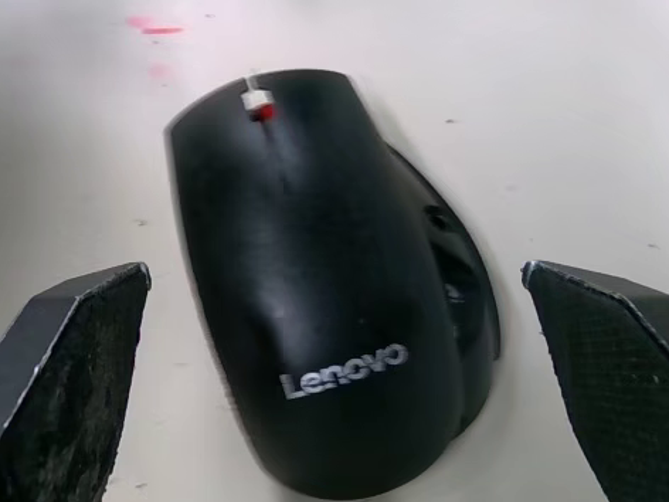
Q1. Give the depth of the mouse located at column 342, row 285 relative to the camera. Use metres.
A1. Approx. 0.12 m

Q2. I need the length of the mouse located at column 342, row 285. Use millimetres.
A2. Approx. 114 mm

